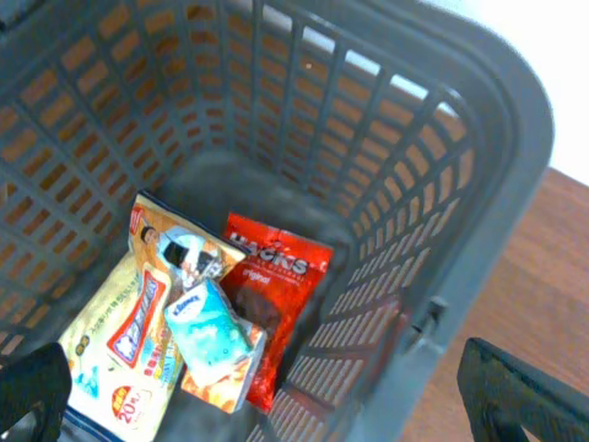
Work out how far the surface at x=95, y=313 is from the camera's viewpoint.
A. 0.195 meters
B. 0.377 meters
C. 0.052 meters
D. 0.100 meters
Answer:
B. 0.377 meters
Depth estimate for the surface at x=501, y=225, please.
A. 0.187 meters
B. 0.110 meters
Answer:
A. 0.187 meters
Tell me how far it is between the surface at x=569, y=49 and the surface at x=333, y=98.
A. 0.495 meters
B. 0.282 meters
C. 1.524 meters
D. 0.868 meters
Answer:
B. 0.282 meters
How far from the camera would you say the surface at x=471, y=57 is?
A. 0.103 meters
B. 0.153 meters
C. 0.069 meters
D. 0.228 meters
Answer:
D. 0.228 meters
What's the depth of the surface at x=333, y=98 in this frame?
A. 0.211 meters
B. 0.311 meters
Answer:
B. 0.311 meters
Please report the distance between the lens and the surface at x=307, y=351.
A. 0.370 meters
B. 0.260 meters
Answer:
A. 0.370 meters
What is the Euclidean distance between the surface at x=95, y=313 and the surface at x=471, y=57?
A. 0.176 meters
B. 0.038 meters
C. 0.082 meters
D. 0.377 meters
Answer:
D. 0.377 meters
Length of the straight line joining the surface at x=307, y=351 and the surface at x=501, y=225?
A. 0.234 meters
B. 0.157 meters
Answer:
A. 0.234 meters
